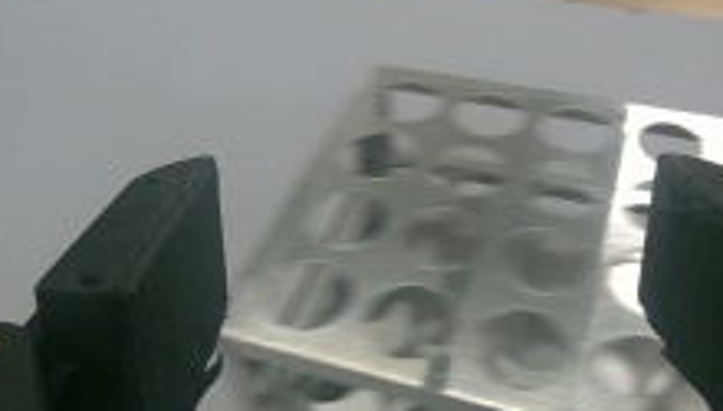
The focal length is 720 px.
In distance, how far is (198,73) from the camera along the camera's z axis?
0.350 metres

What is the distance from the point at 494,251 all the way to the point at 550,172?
0.097 ft

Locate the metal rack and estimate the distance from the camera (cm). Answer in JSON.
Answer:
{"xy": [478, 314], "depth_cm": 14.7}

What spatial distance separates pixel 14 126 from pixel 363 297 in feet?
0.807

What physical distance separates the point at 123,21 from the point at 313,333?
30.0cm

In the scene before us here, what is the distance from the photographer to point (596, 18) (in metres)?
0.358

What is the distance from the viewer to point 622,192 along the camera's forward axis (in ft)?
0.552

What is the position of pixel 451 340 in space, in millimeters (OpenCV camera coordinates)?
(18, 27, 144)

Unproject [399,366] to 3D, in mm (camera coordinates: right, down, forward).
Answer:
(8, 32, 141)

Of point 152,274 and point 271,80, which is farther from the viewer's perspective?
point 271,80

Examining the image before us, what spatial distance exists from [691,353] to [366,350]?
0.071 metres

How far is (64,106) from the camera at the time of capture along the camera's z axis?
340 millimetres

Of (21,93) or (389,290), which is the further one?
(21,93)

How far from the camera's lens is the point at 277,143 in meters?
0.309

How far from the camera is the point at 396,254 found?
0.161 meters

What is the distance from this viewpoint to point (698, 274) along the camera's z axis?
0.278 ft

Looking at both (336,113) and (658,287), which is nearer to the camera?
(658,287)

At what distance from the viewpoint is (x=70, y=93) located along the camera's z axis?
0.347m
